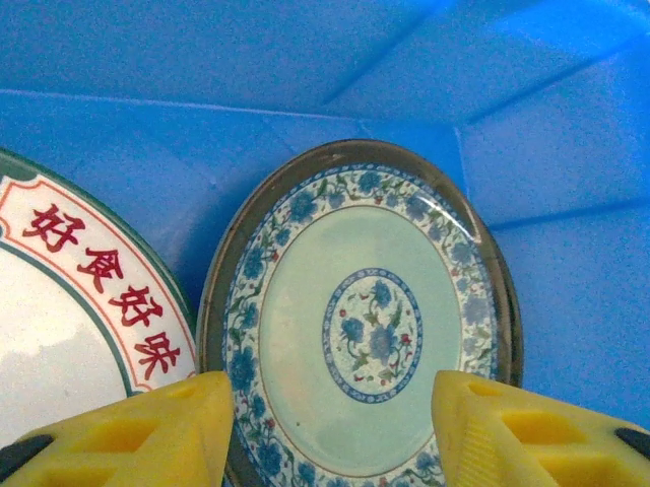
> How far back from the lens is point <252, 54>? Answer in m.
approx. 0.12 m
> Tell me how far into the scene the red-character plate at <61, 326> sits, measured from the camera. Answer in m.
approx. 0.11 m
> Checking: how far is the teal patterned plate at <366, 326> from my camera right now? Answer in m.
approx. 0.16 m
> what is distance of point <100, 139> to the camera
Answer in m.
approx. 0.13 m
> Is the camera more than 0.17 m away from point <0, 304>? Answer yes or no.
no
